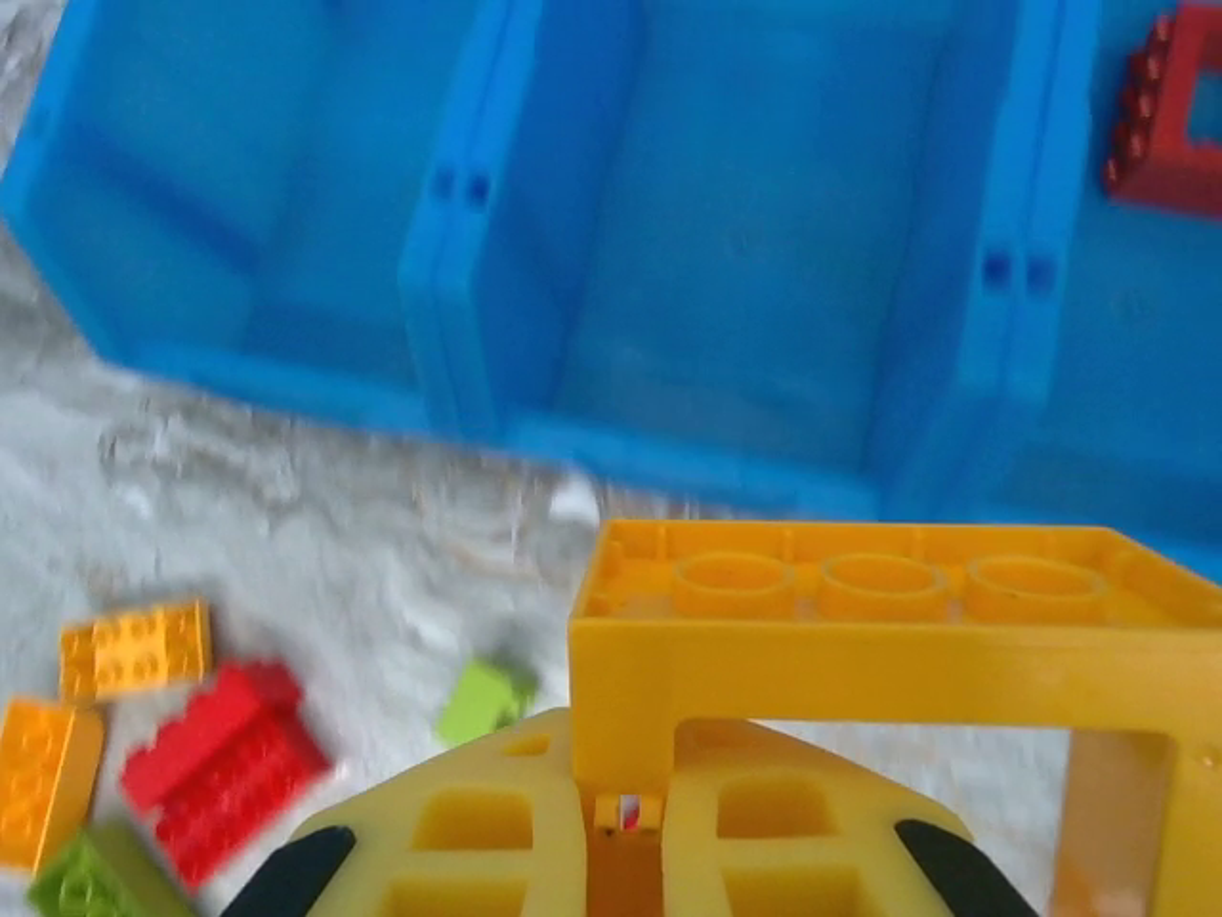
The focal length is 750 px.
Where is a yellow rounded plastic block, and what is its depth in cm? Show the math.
Pixel: (48, 740)
Edges: (51, 703), (51, 856)
Apparent size = 856 − 703 = 153 px
Physical size ≈ 5.9 cm
Distance = focal length × physical size ÷ apparent size = 750 × 5.9 ÷ 153 = 28.9 cm
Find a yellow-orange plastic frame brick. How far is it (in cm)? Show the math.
Pixel: (121, 654)
Edges: (61, 666), (209, 636)
Apparent size = √((209 − 61)² + (666 − 636)²) = 151 px
Physical size ≈ 6.4 cm
Distance = focal length × physical size ÷ apparent size = 750 × 6.4 ÷ 151 = 31.8 cm
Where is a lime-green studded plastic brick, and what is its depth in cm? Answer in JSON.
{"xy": [104, 874], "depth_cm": 28.7}
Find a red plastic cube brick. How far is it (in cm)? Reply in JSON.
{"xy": [1159, 167], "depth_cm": 26.7}
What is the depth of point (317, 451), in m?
0.33
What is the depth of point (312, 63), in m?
0.35
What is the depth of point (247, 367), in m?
0.27
